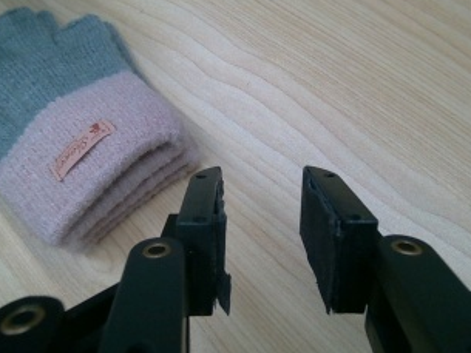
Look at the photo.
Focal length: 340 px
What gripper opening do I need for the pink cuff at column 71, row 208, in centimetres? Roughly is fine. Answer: 8 centimetres
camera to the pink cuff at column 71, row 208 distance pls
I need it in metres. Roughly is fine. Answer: 0.13 metres
